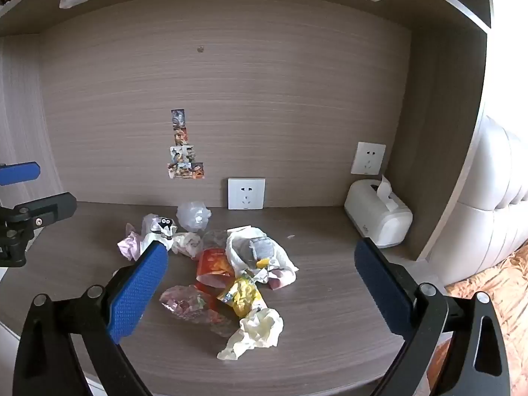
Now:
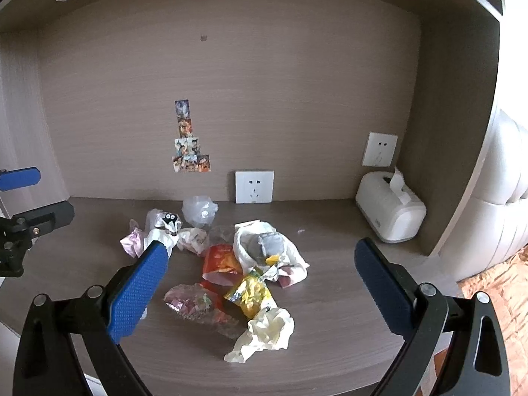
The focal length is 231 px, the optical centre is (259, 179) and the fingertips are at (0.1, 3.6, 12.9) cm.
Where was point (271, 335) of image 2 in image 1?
[262, 333]
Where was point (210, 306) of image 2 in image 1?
[204, 306]
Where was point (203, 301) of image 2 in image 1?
[197, 302]
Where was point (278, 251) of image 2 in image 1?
[268, 254]
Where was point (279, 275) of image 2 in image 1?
[269, 277]
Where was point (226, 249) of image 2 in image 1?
[219, 253]
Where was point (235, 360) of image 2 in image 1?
[228, 358]
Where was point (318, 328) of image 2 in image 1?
[307, 327]
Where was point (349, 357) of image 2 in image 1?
[340, 354]
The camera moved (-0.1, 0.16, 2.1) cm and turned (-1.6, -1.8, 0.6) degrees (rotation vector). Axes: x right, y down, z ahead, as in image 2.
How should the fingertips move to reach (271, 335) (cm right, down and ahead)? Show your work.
Match in image 1: (262, 333)
Lens distortion: too large to triangulate
Depth ≈ 22.4 cm
Right of the camera ≈ 1.4 cm
Down from the camera ≈ 18.3 cm
Offset = (right, down, depth) - fingertips = (1.4, 18.3, 22.4) - (0.1, 3.6, 12.9) = (1.3, 14.7, 9.5) cm
Between the fingers? no
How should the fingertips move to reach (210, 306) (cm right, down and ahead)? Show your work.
Match in image 1: (204, 306)
Lens distortion: too large to triangulate
Depth ≈ 29.0 cm
Right of the camera ≈ -7.0 cm
Down from the camera ≈ 18.2 cm
Offset = (right, down, depth) - fingertips = (-7.0, 18.2, 29.0) - (0.1, 3.6, 12.9) = (-7.1, 14.6, 16.1) cm
Between the fingers? no
